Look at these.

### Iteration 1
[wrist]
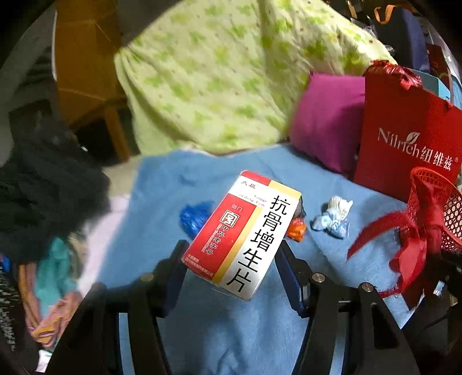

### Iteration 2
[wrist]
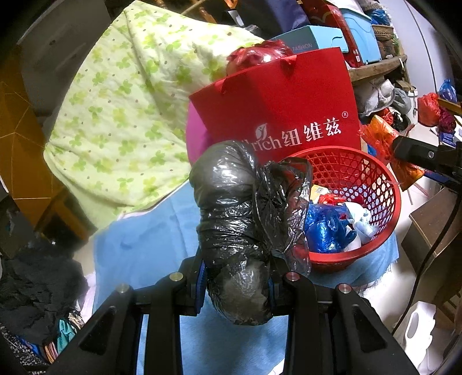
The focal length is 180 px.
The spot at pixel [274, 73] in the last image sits 233mm from the camera.
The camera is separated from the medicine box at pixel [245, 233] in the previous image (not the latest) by 103mm.
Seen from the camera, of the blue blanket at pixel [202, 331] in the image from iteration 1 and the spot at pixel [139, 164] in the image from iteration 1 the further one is the spot at pixel [139, 164] in the image from iteration 1.
